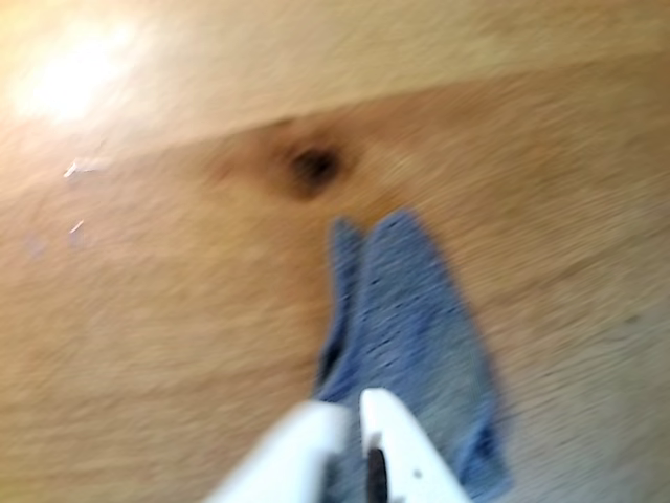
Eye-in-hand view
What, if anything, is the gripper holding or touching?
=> A blue-grey cloth
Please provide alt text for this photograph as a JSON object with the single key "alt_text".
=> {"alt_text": "A white gripper at a blue-grey cloth on a wooden surface with a dark knot."}
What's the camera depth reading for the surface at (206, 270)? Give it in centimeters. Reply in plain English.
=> Somewhere near 12.8 centimeters.
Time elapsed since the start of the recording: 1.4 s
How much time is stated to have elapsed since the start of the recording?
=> 1.4 s
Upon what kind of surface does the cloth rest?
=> A wooden surface
